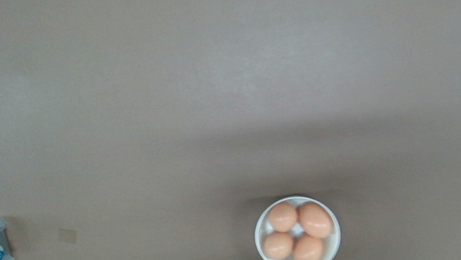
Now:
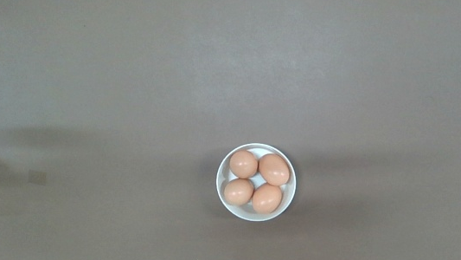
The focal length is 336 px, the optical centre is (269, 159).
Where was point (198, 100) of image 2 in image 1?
[230, 150]
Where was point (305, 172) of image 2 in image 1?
[345, 218]
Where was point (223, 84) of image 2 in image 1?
[256, 132]
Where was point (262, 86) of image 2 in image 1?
[297, 132]
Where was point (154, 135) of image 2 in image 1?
[185, 188]
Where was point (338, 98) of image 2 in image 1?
[378, 141]
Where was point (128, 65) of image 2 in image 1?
[154, 117]
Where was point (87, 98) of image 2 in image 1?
[113, 153]
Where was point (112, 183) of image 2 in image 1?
[144, 238]
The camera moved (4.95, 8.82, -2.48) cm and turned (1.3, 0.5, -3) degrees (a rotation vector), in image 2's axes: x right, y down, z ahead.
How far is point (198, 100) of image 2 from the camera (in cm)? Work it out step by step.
Same point in image 1: (230, 150)
Lens distortion: small
Without the rotation = (230, 150) rotated by (-1.3, -0.5, 3) degrees = (227, 156)
Shift in y = 156 - 100 = 56 px
Pixels from centre = 156 - 159 = -3 px
Depth = (focal length * move down - pixels from centre * move ahead) / shift = (336 * 8.82 - (-3) * (-2.48)) / 56 = (2963.52 - 7.44) / 56 = 2956.08 / 56 = 52.8 cm
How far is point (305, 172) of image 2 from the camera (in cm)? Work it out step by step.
Same point in image 1: (345, 218)
Lens distortion: small
Without the rotation = (345, 218) rotated by (-1.3, -0.5, 3) degrees = (339, 230)
Shift in y = 230 - 172 = 58 px
Pixels from centre = 230 - 159 = 71 px
Depth = (focal length * move down - pixels from centre * move ahead) / shift = (336 * 8.82 - 71 * (-2.48)) / 58 = (2963.52 - (-176.08)) / 58 = 3139.6 / 58 = 54.1 cm
